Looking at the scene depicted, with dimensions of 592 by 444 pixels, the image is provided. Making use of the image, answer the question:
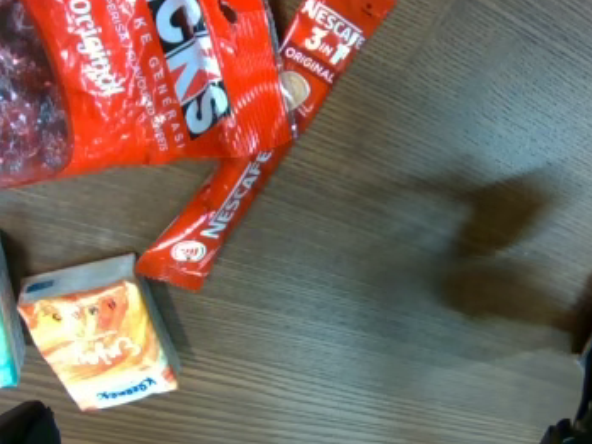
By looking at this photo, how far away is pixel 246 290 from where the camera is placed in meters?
0.290

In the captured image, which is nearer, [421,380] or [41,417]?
[41,417]

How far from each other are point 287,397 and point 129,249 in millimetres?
148

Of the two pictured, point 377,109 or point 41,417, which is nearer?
point 41,417

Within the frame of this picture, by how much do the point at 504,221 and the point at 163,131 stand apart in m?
0.194

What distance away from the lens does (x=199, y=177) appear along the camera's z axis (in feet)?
0.810

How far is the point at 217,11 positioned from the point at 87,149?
6.3 cm

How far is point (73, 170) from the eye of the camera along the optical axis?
7.68 inches

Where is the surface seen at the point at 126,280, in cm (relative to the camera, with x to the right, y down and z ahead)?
(-7.3, 2.5, 24.3)

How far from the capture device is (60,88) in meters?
0.177

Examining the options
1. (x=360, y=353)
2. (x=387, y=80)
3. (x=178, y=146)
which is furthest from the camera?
(x=360, y=353)

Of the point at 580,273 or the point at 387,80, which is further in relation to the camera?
the point at 580,273

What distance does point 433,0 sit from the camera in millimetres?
222

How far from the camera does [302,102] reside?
0.229 m

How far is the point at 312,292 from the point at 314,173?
74 millimetres

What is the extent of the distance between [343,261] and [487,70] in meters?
0.118

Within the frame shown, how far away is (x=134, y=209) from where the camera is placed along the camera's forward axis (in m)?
0.250

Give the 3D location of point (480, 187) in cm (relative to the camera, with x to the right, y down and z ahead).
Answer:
(9.6, -1.8, 28.1)

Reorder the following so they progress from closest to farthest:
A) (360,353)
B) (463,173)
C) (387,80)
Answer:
(387,80), (463,173), (360,353)

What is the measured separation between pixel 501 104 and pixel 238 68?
0.129 meters

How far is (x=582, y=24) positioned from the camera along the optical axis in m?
0.241

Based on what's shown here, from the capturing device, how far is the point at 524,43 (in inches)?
9.47

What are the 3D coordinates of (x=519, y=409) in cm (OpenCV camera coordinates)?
(17.5, 14.6, 41.3)
